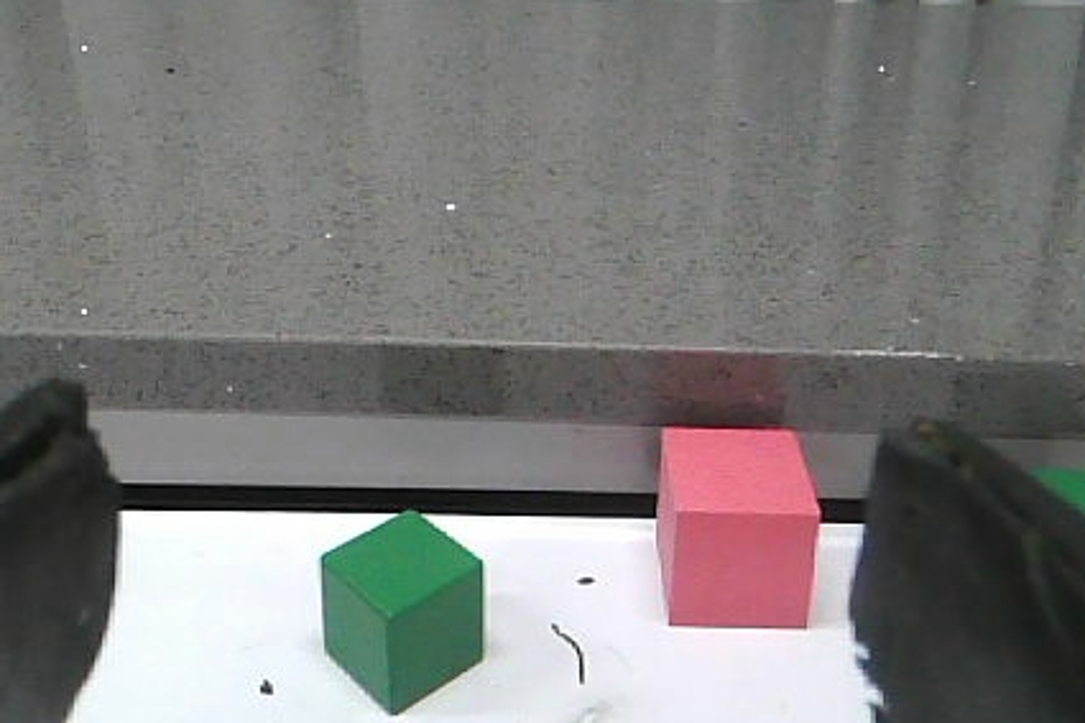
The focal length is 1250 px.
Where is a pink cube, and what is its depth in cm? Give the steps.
Position in the image: (741, 514)
Edges: (737, 430), (737, 624)
Span in the image = 624 - 430 = 194 px
Physical span ≈ 8.1 cm
Distance from the camera = focal length × physical span / span in the image = 1250 × 8.1 / 194 = 52.2 cm
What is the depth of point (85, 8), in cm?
110.3
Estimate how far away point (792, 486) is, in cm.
52.7
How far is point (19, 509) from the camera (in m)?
0.088
